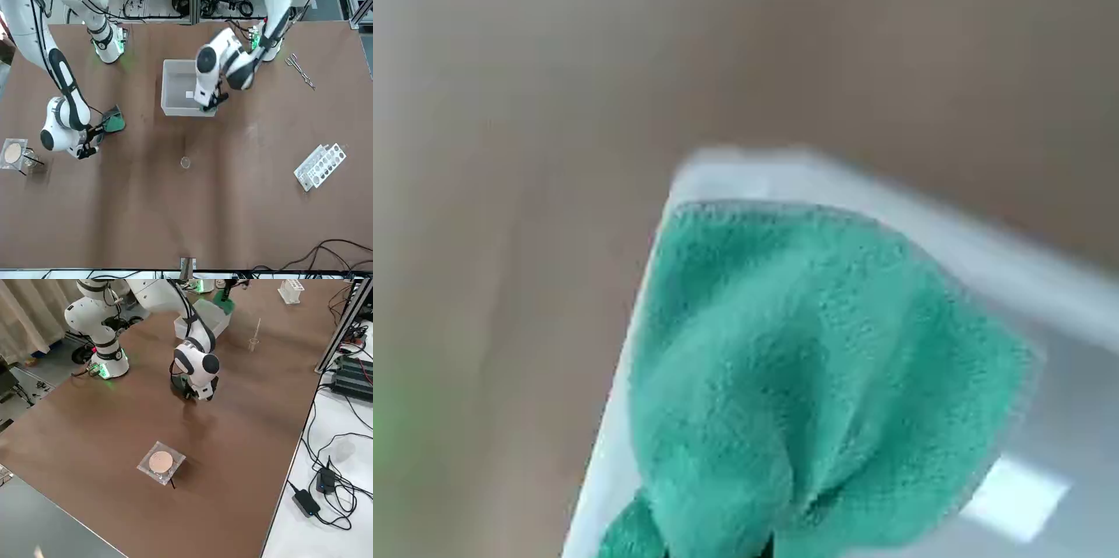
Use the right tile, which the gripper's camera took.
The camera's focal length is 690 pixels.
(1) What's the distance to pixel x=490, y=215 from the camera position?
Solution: 34.5cm
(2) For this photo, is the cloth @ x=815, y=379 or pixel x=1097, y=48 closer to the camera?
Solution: the cloth @ x=815, y=379
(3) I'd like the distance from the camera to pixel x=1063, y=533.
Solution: 30.8cm
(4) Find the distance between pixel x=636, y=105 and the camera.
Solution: 30.3cm
